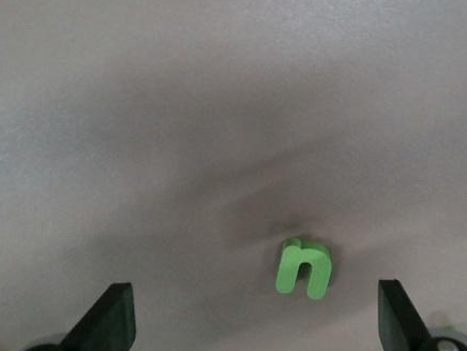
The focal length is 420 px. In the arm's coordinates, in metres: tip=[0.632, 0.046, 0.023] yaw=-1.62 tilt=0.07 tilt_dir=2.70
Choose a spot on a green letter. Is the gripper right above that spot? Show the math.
Green letter: pixel (297, 252)
Spot straight below the gripper: (261, 253)
Offset right in the picture ≈ 0.016 m
Offset up in the picture ≈ 0.003 m
Picture right, in the arm's axes = (cos(yaw), sin(yaw)) = (cos(-1.62), sin(-1.62)) = (-0.049, -0.999)
Picture up, in the arm's axes = (-sin(yaw), cos(yaw)) = (0.999, -0.049)
Move = offset right * picture right + offset up * picture up = 0.016 * (-0.049, -0.999) + 0.003 * (0.999, -0.049) = (0.002, -0.016) m
Goal = tip + move = (0.632, 0.046) + (0.002, -0.016) = (0.634, 0.030) m
Distance to move = sqrt(0.002^2 + (-0.016)^2) = 0.016 m
Lined up (within 0.02 m)? 0.016 < 0.02, so yes
